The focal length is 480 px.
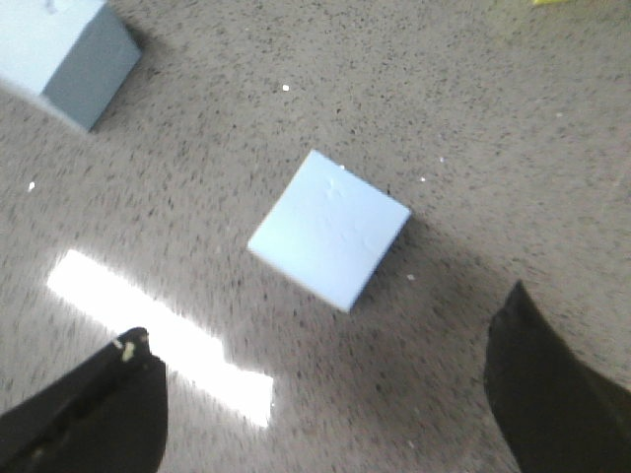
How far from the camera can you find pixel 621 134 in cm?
31.5

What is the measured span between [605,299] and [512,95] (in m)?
0.14

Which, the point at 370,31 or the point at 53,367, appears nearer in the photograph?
the point at 53,367

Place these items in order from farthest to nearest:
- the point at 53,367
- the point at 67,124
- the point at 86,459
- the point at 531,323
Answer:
the point at 67,124 → the point at 53,367 → the point at 531,323 → the point at 86,459

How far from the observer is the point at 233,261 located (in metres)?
0.29

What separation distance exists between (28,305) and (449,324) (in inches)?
9.67

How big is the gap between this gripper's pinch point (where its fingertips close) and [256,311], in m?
0.17

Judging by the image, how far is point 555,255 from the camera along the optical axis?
0.30m

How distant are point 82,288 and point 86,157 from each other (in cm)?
7.9

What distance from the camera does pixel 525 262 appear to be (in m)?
0.30

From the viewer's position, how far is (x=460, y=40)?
31.9cm

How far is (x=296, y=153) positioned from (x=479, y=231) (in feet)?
0.40

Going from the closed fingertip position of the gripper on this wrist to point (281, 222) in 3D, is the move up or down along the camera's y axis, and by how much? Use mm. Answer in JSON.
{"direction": "up", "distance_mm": 33}

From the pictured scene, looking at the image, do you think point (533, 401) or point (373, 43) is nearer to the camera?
point (533, 401)

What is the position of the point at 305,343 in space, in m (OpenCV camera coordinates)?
(-0.004, 0.069, 0.285)

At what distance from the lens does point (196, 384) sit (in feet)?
0.92

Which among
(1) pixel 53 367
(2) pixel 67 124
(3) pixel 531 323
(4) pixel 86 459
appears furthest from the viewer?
(2) pixel 67 124

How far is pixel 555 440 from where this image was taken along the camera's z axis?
86 millimetres

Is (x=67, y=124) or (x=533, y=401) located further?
(x=67, y=124)

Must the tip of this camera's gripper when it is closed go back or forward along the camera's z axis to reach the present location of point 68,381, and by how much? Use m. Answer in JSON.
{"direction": "back", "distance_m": 0.029}

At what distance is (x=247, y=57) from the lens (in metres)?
0.31

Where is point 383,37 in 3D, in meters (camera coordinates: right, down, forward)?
(0.046, -0.121, 0.316)

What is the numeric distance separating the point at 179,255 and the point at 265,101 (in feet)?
0.36

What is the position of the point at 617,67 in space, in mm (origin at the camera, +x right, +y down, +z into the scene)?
(200, -103, 321)

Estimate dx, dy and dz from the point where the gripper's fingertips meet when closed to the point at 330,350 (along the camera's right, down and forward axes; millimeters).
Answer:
(8, 42, 169)

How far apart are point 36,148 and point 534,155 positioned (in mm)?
307

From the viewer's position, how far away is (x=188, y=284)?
11.31 inches
